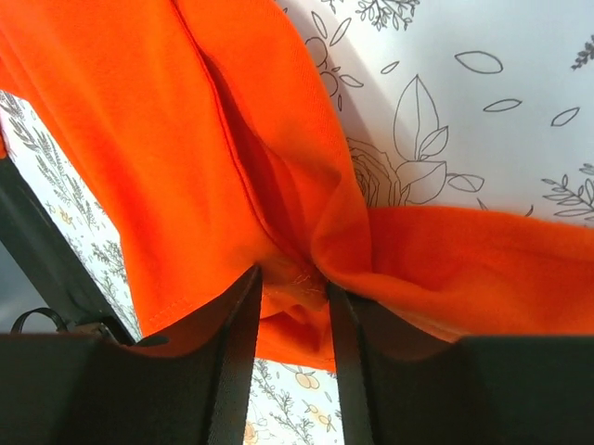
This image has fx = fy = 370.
more remote of the point at (200, 55) and the point at (508, 103)	point at (200, 55)
est. distance the point at (508, 103) to the point at (21, 324) (centimeters)	34.9
the point at (104, 181) camera distance (centimeters)	15.3
the point at (21, 324) camera range (centimeters)	28.4
depth reading for the point at (72, 91) (centimeters)	13.6
the point at (572, 41) distance to camera (centimeters)	8.7
